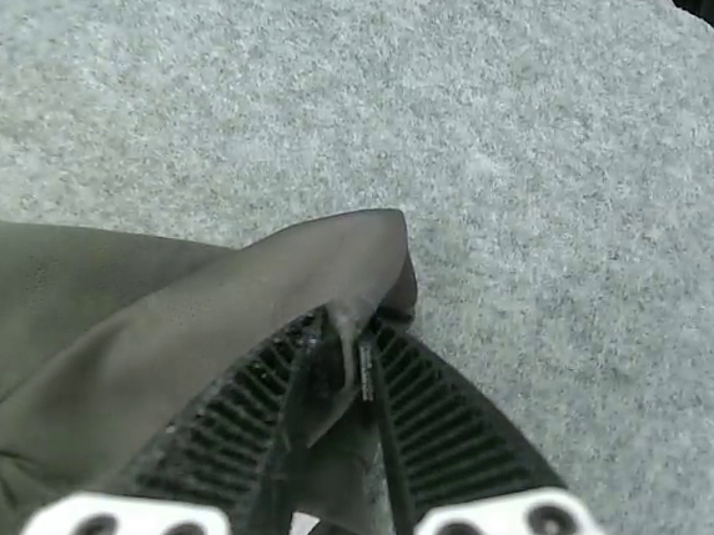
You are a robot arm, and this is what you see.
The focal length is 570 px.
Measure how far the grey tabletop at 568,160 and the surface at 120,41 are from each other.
Roughly 16.7 centimeters.
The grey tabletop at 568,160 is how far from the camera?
Roughly 21.7 centimeters.
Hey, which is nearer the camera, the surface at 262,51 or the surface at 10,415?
The surface at 10,415.
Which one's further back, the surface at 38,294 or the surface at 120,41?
The surface at 120,41.
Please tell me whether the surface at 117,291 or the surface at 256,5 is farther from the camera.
The surface at 256,5.
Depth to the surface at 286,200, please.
Roughly 19.1 centimeters.
